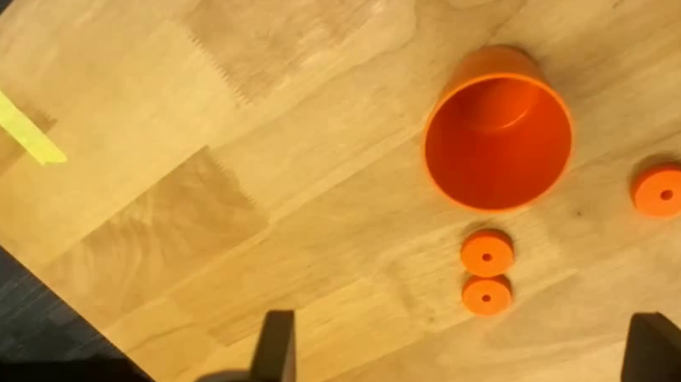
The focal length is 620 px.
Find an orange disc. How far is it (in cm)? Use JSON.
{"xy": [485, 246], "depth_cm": 44.2}
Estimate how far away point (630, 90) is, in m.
0.372
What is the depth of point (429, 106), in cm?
40.0
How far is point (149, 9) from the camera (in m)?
0.397
